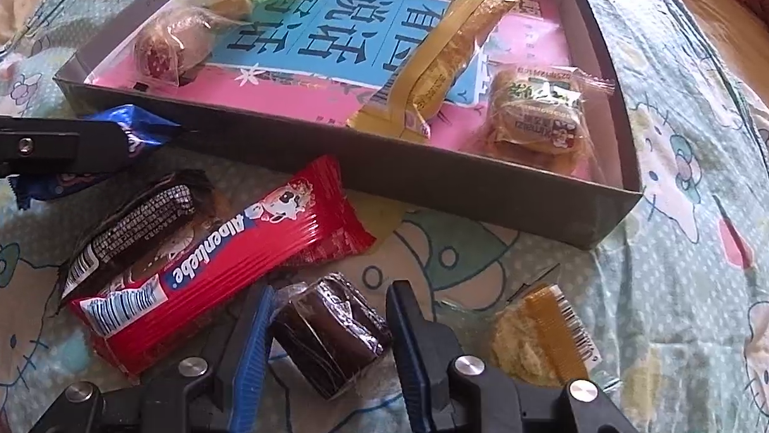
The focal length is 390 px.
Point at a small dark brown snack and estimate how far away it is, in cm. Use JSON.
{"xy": [328, 330], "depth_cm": 9.8}
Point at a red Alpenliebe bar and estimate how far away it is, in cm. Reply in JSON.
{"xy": [307, 222], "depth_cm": 13.3}
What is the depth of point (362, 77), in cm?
19.9
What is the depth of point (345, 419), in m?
0.113
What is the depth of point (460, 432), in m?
0.064
